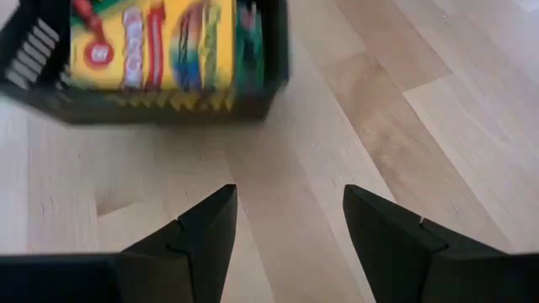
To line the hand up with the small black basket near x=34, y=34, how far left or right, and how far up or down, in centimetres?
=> left: 14.9 cm, up: 6.3 cm
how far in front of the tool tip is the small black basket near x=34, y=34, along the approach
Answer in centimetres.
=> 7.8 cm
